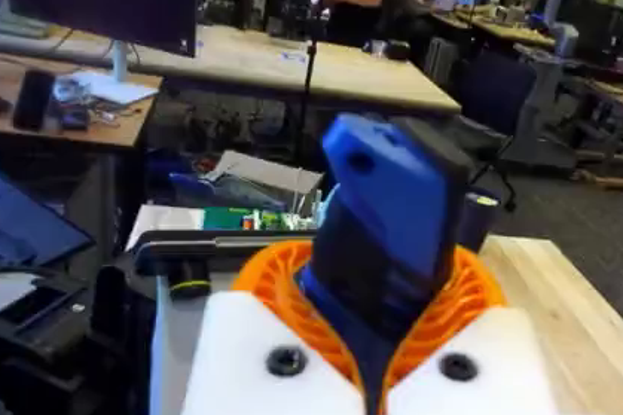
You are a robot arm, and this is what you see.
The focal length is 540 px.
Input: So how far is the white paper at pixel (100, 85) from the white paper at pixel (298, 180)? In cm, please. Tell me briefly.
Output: Around 88.4 cm.
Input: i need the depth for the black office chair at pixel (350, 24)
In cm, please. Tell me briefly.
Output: 463.2 cm.
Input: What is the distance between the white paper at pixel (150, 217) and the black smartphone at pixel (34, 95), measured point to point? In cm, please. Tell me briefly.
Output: About 70.4 cm apart.
